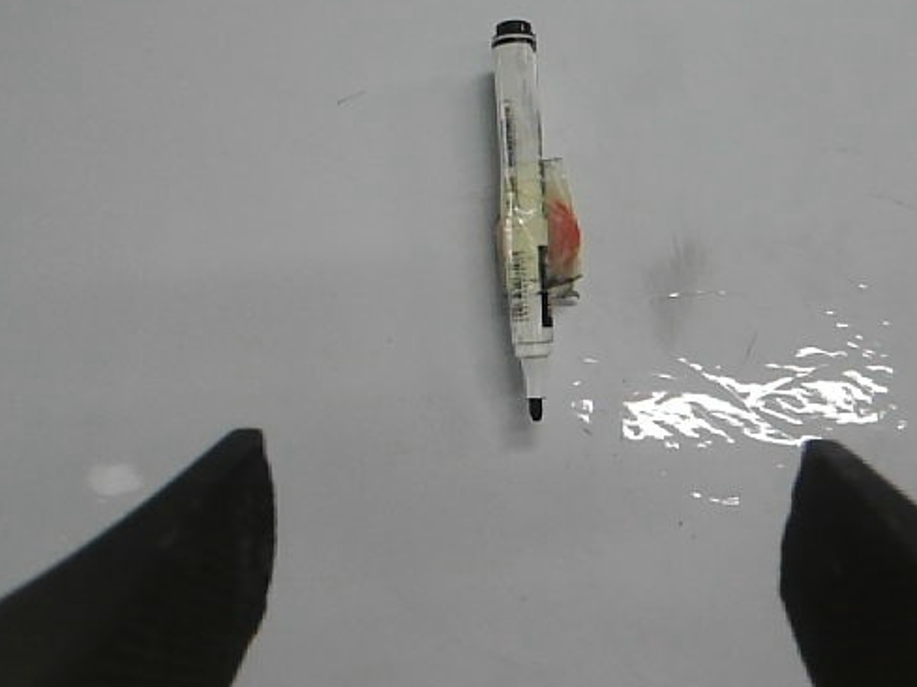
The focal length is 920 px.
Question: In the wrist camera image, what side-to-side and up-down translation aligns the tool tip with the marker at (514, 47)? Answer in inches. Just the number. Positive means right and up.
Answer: -0.1, 0.9

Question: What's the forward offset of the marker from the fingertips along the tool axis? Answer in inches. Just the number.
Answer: 8.7

